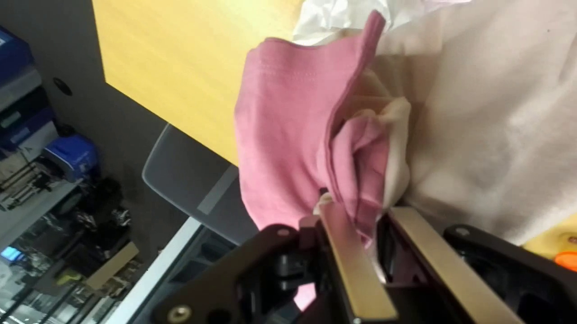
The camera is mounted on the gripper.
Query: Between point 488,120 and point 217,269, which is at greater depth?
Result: Point 488,120.
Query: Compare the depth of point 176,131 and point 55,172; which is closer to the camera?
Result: Point 176,131.
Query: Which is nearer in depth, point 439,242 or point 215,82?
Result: Point 439,242.
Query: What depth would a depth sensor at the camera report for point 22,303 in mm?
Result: 4222 millimeters.
